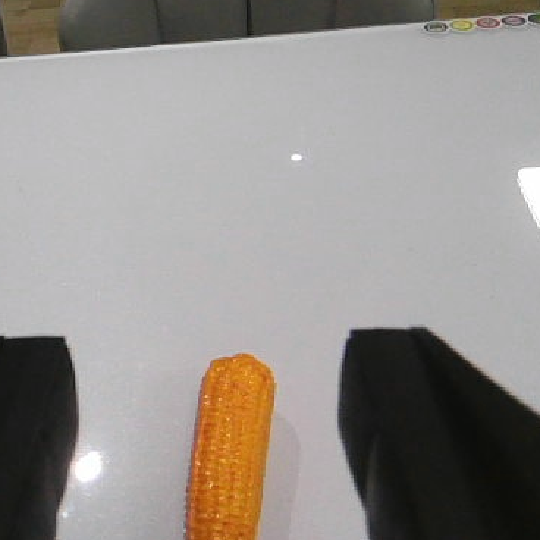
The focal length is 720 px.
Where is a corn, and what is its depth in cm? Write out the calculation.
Position in the image: (229, 455)
Endpoints: (193, 453), (265, 462)
Apparent size = √((265 − 193)² + (462 − 453)²) = 73 px
True size ≈ 4.1 cm
Distance = focal length × true size ÷ apparent size = 720 × 4.1 ÷ 73 = 40.4 cm
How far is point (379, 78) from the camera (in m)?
0.756
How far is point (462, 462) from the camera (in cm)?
8.6
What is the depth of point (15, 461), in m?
0.085
